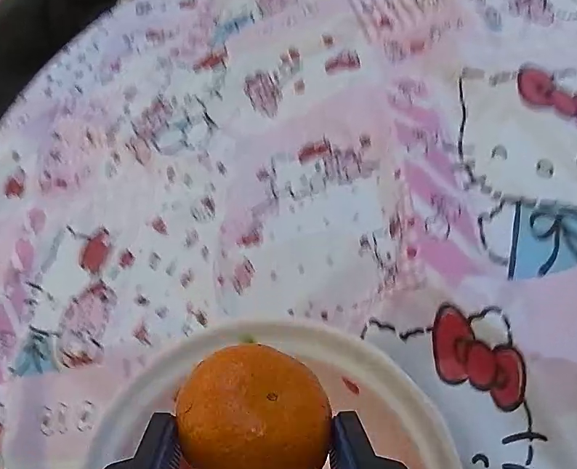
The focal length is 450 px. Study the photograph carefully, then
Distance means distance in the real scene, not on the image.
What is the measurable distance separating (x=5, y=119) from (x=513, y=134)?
48.9cm

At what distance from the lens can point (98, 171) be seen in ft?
1.207

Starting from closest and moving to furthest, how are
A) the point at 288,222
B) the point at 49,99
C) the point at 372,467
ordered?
the point at 372,467
the point at 288,222
the point at 49,99

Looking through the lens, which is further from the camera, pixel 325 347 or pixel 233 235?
pixel 233 235

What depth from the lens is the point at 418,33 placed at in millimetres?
289

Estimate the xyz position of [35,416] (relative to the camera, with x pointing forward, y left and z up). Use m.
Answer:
(0.247, 0.170, -0.116)

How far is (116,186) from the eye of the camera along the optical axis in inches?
13.62

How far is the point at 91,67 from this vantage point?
1.566 ft

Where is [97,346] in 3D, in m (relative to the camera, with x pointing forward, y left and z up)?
(0.247, 0.115, -0.065)

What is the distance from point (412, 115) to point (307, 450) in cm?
20.7

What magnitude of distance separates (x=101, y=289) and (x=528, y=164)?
0.264 m

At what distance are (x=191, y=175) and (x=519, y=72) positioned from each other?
22.9 cm

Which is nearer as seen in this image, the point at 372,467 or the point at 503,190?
the point at 372,467

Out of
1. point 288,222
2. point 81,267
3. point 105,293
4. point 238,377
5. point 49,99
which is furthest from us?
point 49,99

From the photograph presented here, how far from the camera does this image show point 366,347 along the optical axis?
177mm

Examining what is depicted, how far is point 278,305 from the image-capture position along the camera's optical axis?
216 mm

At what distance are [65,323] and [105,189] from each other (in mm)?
127

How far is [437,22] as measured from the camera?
28.4 centimetres

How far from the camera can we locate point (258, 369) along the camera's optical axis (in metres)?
0.112

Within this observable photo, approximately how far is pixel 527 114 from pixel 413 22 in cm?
13.0

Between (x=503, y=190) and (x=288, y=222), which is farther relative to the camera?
(x=288, y=222)

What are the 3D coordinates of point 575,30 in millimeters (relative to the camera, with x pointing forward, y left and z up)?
(225, -185, 140)

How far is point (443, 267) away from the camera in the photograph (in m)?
0.177
